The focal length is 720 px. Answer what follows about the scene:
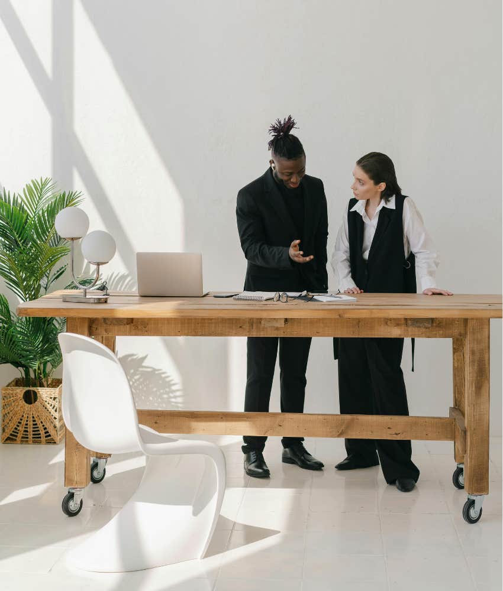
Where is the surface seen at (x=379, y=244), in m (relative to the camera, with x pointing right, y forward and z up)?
(0.64, 3.58, 0.25)

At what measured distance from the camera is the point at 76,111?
462cm

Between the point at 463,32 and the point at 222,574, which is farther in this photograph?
the point at 463,32

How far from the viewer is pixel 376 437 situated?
325cm

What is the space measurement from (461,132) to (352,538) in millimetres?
2602

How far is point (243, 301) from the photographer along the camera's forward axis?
3209mm

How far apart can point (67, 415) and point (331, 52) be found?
2852mm

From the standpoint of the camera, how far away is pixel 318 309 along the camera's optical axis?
2930 mm

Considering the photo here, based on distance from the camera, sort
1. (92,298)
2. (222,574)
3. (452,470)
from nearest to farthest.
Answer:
(222,574) < (92,298) < (452,470)

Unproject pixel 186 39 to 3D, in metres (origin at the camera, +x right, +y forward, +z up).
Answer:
(-0.41, 4.51, 1.61)

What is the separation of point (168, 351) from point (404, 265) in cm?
180

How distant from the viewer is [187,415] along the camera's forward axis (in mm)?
3340

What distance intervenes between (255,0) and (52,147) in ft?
5.23

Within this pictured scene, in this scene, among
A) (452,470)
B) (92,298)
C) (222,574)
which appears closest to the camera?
(222,574)

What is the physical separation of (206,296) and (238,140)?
1508 millimetres

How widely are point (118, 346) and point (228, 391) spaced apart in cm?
78

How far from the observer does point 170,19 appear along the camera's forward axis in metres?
4.51

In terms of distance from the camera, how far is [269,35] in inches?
175

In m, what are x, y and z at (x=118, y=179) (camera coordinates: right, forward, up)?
(-0.86, 4.64, 0.75)

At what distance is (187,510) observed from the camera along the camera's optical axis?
2828mm

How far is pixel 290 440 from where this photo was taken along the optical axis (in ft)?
13.1

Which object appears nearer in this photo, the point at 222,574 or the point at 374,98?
the point at 222,574

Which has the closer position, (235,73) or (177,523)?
(177,523)
